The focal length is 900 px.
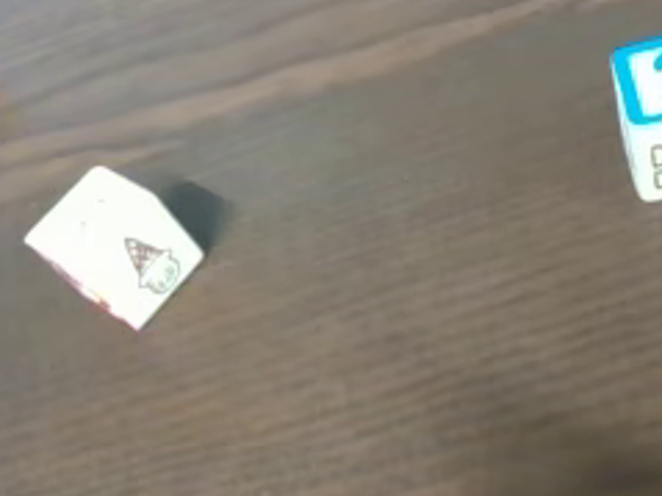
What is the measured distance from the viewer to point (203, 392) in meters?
0.25

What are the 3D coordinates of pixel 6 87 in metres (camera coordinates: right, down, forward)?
(-0.121, -0.060, 0.374)

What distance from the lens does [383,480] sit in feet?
0.70

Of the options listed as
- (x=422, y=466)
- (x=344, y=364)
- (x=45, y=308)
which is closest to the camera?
(x=422, y=466)

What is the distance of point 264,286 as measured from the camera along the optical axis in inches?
10.45

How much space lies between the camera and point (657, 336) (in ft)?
0.68

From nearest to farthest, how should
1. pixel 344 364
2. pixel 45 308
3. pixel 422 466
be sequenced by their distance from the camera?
pixel 422 466 < pixel 344 364 < pixel 45 308

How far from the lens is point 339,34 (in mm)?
323

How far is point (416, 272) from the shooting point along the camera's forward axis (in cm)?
24.8

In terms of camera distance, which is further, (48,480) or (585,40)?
(585,40)

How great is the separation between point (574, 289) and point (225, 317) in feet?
0.33

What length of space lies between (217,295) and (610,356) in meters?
0.12

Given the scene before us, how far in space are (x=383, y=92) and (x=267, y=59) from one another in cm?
5.3

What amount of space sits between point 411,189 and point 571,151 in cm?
4.8

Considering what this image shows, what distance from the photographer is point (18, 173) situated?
1.115 feet

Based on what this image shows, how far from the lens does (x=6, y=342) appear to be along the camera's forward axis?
0.29 meters

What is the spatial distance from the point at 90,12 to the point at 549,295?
0.798ft

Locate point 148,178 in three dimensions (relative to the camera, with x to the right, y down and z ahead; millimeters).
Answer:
(-58, -22, 313)

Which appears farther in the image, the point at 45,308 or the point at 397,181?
the point at 45,308

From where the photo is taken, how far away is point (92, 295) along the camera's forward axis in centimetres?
26.6

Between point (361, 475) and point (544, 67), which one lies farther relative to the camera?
point (544, 67)

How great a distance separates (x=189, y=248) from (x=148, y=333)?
0.03m

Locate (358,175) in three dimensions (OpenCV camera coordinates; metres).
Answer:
(0.009, -0.022, 0.278)
